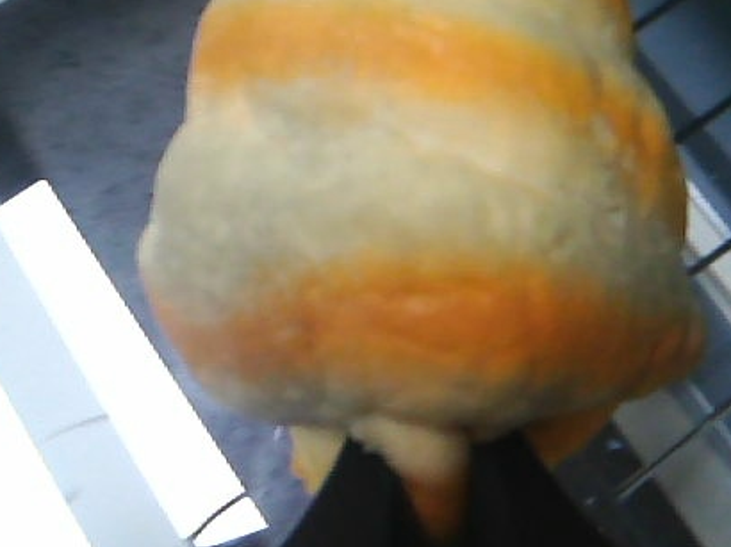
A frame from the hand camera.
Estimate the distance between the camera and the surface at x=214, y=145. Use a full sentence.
Along the camera's viewing axis, the surface at x=214, y=145 is 10.6 centimeters out.
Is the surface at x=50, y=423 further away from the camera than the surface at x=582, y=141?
Yes
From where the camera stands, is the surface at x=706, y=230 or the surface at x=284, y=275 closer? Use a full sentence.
Depth-wise, of the surface at x=706, y=230 and the surface at x=284, y=275, the nearer is the surface at x=284, y=275.
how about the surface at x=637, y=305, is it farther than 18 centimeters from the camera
No
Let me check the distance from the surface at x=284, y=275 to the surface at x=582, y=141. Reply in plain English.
Straight-line distance, the surface at x=284, y=275 to the surface at x=582, y=141: 3.9 centimeters.
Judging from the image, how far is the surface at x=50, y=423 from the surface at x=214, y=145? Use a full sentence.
The distance of the surface at x=50, y=423 from the surface at x=214, y=145 is about 11.5 centimeters.
